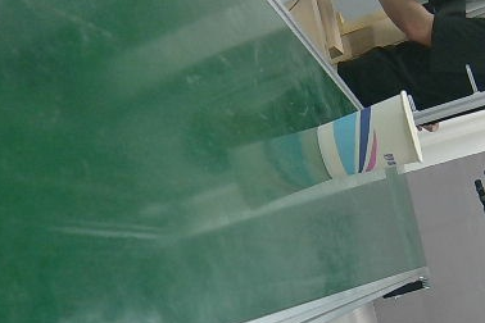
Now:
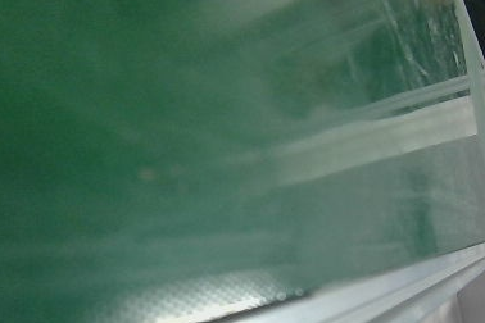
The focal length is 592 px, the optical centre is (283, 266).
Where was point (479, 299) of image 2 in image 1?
out of view
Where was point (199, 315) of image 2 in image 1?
out of view
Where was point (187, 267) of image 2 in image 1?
out of view
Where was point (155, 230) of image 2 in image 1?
out of view
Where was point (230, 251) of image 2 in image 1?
out of view
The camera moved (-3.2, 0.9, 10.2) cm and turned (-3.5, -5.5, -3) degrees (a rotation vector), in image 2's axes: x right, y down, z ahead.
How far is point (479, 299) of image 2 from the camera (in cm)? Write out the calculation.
In image 1: out of view, so can't triangulate
Estimated depth ≈ 156.3 cm
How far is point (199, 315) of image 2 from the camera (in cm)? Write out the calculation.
In image 1: out of view, so can't triangulate
Estimated depth ≈ 7.8 cm
